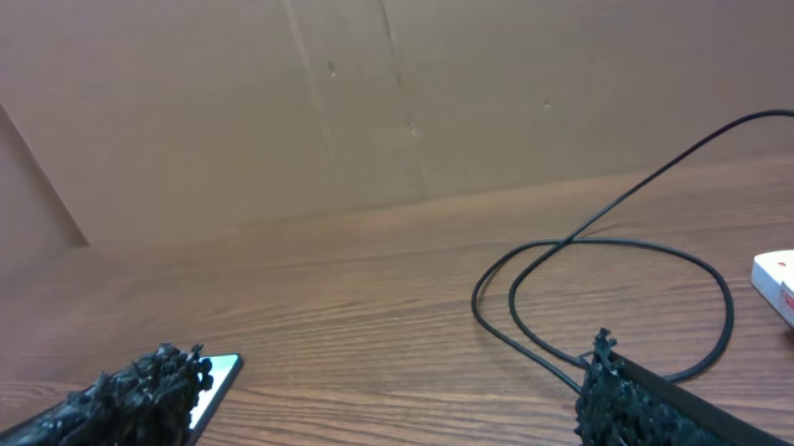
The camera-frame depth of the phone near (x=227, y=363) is 39.6 cm.
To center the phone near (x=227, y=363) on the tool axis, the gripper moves 16.5 cm left and 22.1 cm down.
